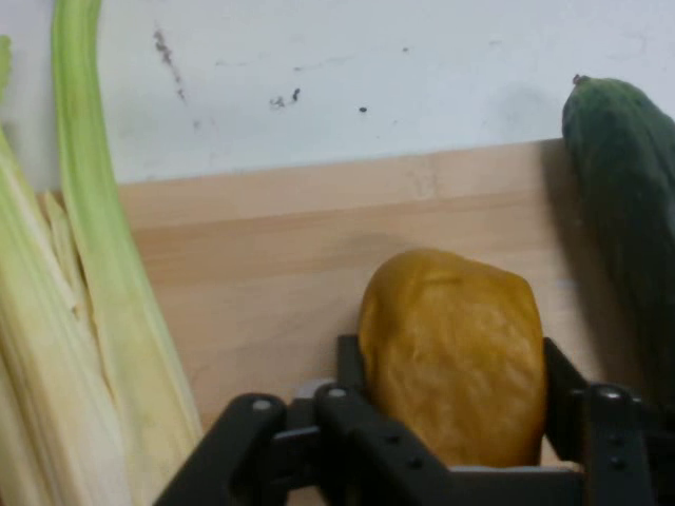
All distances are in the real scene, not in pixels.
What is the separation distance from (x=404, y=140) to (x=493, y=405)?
0.137 meters

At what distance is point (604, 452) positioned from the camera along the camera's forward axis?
0.107 meters

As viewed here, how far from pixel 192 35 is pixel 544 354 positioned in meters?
0.200

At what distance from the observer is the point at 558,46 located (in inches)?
10.57

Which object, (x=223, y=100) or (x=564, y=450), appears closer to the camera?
(x=564, y=450)

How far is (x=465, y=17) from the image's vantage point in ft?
0.900

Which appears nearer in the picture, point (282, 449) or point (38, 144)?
point (282, 449)

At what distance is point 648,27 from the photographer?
27.0cm

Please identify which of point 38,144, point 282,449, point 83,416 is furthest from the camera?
point 38,144

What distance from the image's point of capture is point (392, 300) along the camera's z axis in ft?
0.529

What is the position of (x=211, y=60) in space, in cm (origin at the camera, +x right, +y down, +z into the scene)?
(-5.3, -8.1, 26.9)

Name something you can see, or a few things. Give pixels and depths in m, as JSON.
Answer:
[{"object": "yellow-brown potato", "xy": [454, 348], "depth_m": 0.150}, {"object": "wooden cutting board", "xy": [265, 242], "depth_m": 0.219}, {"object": "long dark green cucumber", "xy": [623, 179], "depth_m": 0.197}]

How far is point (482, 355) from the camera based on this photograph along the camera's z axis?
0.489ft

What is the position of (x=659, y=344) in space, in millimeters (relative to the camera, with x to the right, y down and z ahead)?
(93, 27, 186)

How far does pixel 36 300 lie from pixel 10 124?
0.323 ft

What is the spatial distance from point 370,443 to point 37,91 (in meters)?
0.220

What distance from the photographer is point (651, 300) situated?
187mm

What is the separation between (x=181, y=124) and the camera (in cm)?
26.0
